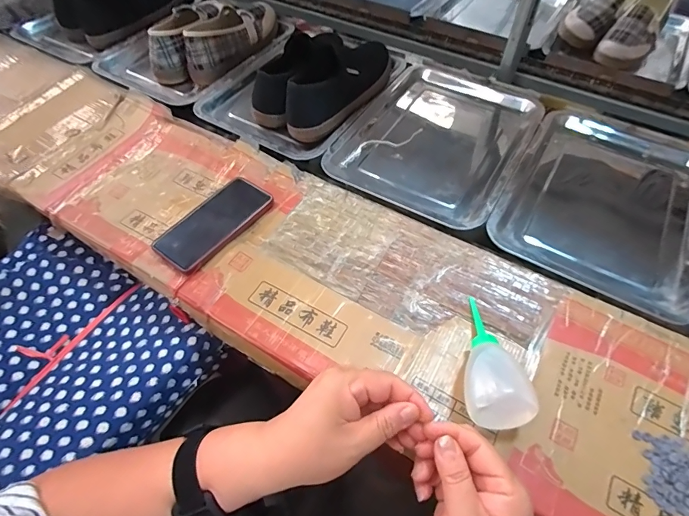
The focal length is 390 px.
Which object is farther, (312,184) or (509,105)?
(509,105)

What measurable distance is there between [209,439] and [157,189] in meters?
0.424

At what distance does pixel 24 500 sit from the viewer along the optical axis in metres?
0.295

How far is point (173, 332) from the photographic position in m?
0.539

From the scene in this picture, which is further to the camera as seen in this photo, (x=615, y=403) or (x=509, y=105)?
(x=509, y=105)

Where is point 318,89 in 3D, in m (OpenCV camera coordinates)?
(-0.041, -0.269, 0.635)

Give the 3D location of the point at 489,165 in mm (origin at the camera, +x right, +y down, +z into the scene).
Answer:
(233, -149, 632)

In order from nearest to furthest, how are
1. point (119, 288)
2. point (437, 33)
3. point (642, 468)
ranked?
point (642, 468) → point (119, 288) → point (437, 33)

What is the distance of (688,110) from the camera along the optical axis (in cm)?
73.3

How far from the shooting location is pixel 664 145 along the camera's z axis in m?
0.646

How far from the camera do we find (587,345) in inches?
17.40

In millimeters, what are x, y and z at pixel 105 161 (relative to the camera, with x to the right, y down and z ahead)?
(-392, -158, 651)

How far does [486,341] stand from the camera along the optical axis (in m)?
0.414

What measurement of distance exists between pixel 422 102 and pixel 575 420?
0.569 m

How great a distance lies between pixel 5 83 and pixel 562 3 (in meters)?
1.280

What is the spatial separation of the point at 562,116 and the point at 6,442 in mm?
937

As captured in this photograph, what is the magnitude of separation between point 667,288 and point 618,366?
14.8cm

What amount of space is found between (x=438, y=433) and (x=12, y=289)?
2.162ft

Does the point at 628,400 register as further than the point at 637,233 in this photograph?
No

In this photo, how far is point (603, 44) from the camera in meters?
0.811

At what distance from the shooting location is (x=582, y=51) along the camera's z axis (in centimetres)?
87.5

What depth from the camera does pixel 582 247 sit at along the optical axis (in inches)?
21.03

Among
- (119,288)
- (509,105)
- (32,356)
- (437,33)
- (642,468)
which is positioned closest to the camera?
(642,468)
